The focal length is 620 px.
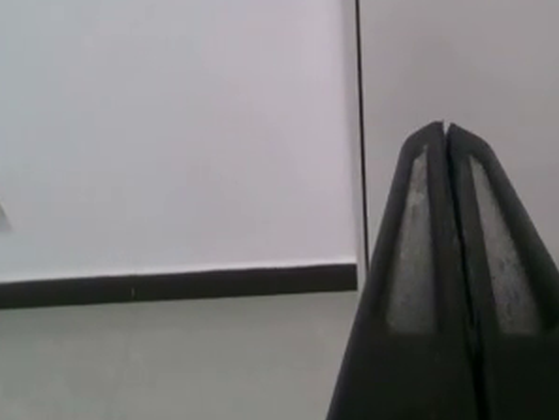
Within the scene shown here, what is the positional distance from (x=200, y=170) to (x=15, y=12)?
282 mm

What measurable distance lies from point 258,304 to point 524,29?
71.9 centimetres

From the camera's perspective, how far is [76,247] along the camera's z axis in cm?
98.6

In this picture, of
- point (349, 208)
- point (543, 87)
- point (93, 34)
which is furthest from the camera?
point (349, 208)

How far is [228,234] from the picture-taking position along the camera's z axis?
952 millimetres

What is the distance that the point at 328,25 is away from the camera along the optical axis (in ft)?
2.26

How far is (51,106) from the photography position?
0.80 meters

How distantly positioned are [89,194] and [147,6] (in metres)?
0.31

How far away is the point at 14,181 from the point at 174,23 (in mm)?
342

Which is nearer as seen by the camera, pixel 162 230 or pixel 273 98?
pixel 273 98

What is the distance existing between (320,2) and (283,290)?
50.9cm

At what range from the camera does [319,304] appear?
101.7cm

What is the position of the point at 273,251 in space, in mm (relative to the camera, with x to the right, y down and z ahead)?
(-5, 62, 975)

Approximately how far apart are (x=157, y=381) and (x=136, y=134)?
377 mm

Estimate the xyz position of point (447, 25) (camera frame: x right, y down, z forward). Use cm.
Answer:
(11.3, -12.5, 40.0)

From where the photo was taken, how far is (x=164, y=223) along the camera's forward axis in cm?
94.1

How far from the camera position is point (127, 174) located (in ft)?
2.87

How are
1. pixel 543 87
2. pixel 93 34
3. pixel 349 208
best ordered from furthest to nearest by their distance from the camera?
1. pixel 349 208
2. pixel 93 34
3. pixel 543 87

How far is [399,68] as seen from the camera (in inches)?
16.73

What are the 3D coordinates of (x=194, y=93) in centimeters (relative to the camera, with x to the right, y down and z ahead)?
(-9.9, -14.2, 77.0)

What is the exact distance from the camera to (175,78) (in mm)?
757

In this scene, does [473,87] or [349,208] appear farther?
[349,208]

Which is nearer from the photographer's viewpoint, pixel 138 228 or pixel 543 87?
pixel 543 87
